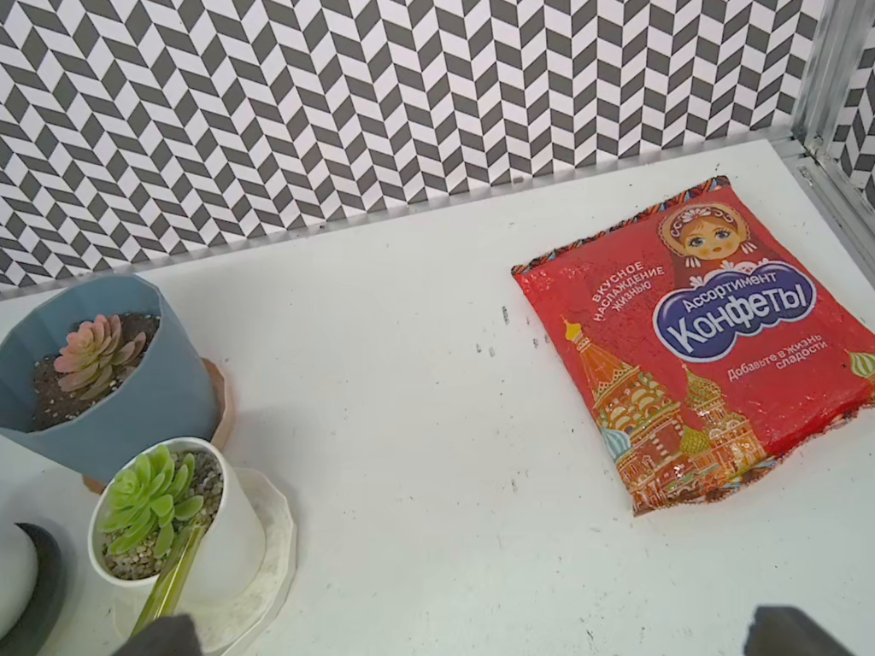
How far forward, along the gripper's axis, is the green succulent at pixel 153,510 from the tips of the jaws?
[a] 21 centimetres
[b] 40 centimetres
[a]
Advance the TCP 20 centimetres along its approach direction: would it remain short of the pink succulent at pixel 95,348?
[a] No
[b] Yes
[b]
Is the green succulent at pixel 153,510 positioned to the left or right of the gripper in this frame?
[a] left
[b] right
[a]
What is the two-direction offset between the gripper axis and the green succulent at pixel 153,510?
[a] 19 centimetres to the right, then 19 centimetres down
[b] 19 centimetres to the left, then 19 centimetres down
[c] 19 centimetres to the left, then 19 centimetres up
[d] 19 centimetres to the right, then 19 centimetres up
[b]
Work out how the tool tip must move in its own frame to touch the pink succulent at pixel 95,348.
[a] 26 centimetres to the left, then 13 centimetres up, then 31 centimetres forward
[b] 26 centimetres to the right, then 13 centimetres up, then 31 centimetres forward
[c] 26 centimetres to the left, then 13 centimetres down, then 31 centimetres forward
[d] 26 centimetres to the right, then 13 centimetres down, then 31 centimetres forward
[c]
